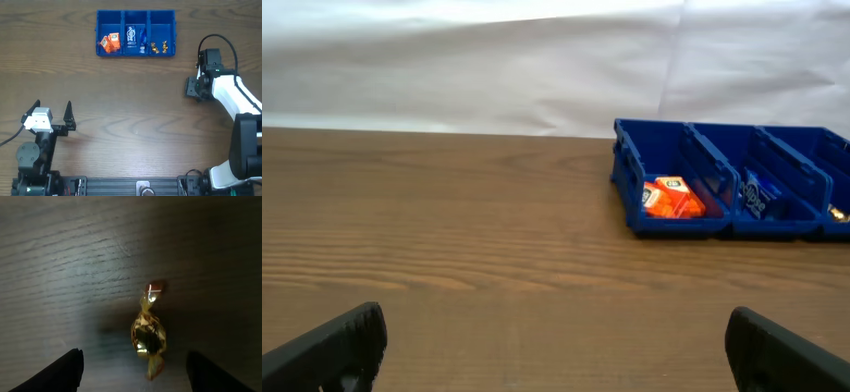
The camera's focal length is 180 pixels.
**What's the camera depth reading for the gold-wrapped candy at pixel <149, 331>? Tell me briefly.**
Depth: 10.0 centimeters.

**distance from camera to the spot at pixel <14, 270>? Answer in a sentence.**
The depth is 10.9 centimeters.

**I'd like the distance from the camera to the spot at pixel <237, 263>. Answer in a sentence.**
It's roughly 10.0 centimeters from the lens.

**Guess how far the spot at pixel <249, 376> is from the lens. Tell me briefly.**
11.5 centimeters from the camera.

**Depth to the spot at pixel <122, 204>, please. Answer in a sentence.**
It's about 9.7 centimeters away.

